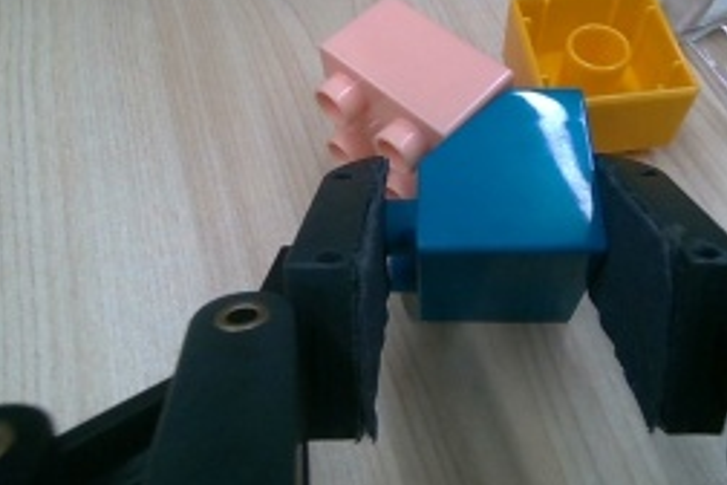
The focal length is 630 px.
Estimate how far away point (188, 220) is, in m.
0.131
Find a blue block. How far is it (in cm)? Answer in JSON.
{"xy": [509, 209], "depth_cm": 8.4}
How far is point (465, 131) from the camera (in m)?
0.096
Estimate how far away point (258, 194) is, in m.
0.135
